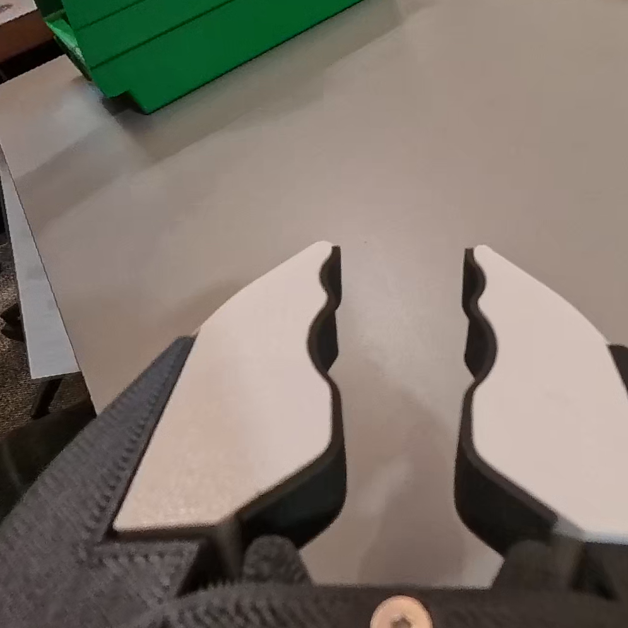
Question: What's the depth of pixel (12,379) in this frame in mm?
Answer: The depth of pixel (12,379) is 1444 mm.

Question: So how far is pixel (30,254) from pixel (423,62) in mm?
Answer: The real-world distance between pixel (30,254) and pixel (423,62) is approximately 675 mm.

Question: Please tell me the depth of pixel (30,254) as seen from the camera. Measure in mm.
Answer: Pixel (30,254) sits 827 mm from the camera.

